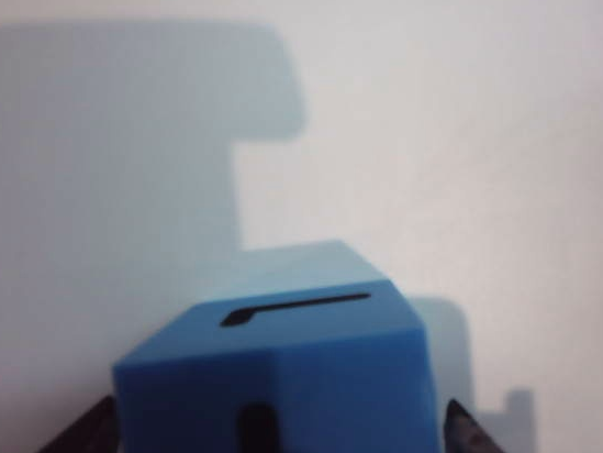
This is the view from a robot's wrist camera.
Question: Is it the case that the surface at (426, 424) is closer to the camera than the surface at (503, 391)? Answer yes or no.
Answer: Yes

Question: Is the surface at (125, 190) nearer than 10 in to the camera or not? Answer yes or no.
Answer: Yes

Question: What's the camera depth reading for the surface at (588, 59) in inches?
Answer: 4.8 in

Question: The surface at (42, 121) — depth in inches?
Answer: 5.2 in

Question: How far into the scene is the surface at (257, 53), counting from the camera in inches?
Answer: 5.0 in

